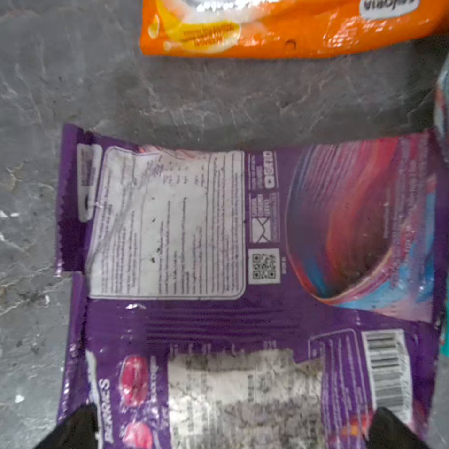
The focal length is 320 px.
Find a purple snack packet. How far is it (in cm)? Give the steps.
Location: (257, 292)
Edge pixels: (71, 296), (443, 303)
Size in the image = sqrt((443 - 71)^2 + (303 - 296)^2) = 372 px
Actual size: about 14.2 cm
Depth = focal length * actual size / size in the image = 320 * 14.2 / 372 = 12.2 cm
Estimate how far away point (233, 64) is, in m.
0.15
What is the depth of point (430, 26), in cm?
13.3
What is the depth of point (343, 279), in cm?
12.0
